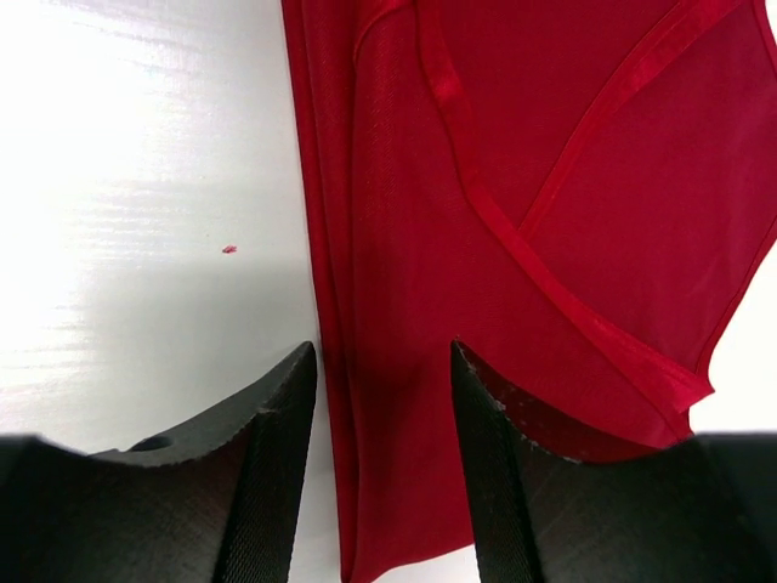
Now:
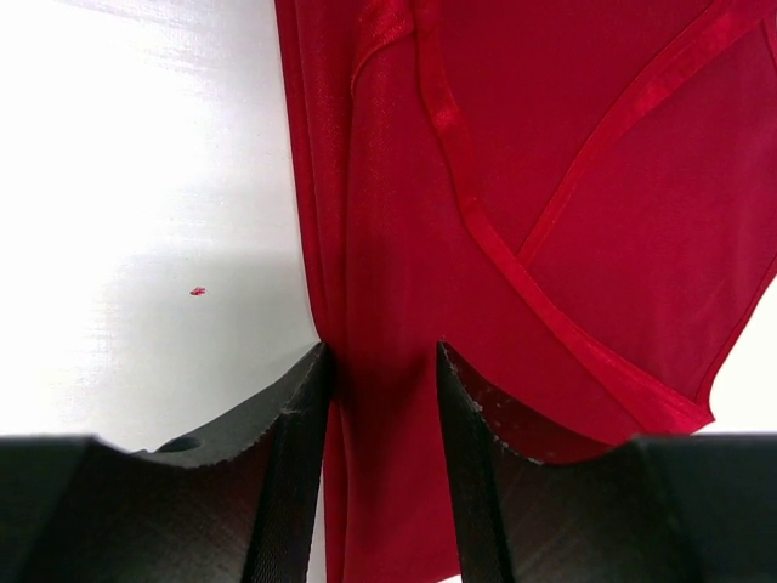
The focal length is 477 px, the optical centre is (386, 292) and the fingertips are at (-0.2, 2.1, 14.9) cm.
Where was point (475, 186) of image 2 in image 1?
[476, 159]
